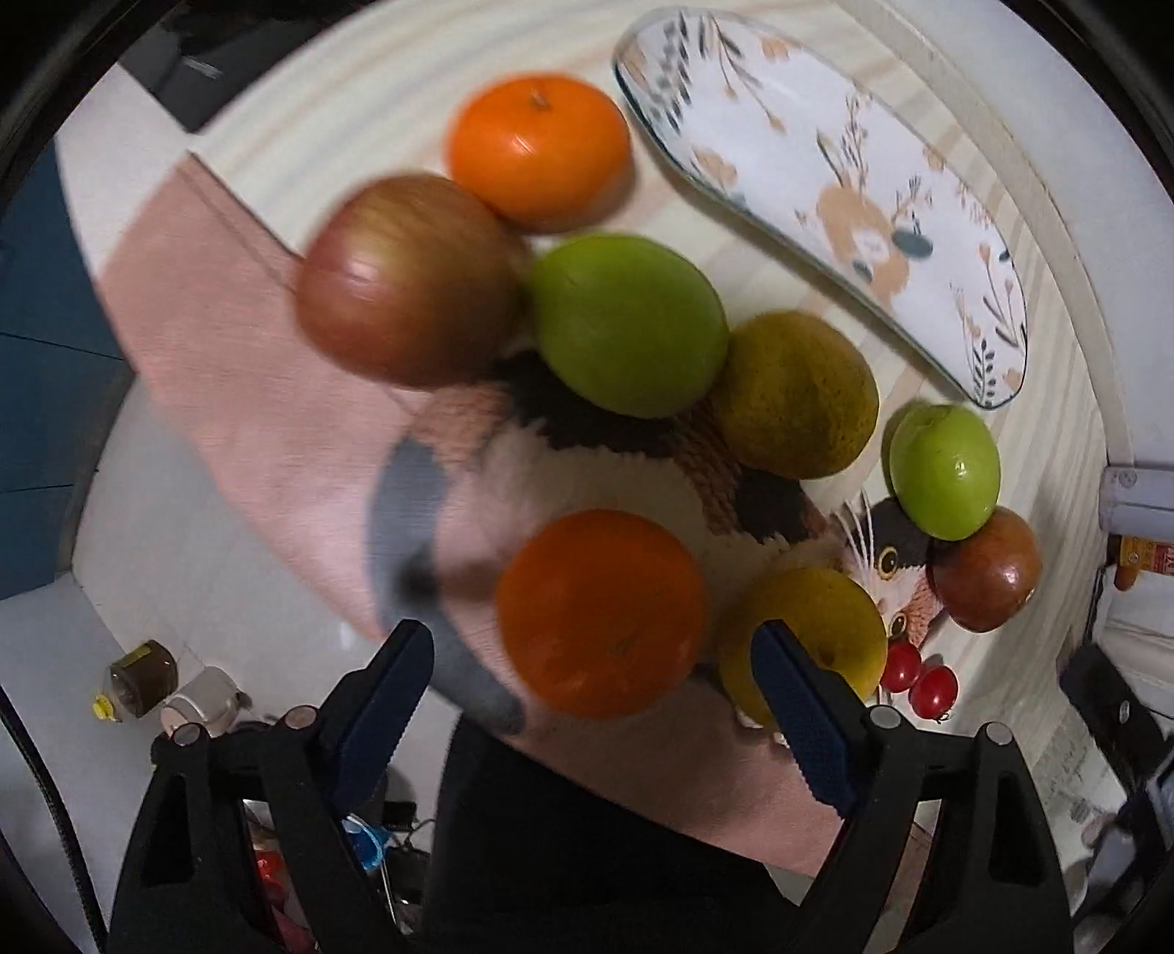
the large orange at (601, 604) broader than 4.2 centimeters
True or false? true
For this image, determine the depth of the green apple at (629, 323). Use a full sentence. In camera coordinates, the green apple at (629, 323) has a depth of 10.3 centimeters.
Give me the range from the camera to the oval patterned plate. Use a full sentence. The distance from the camera to the oval patterned plate is 14.5 centimeters.
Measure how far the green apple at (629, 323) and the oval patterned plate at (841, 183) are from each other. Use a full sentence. distance from the green apple at (629, 323) to the oval patterned plate at (841, 183) is roughly 15.4 centimeters
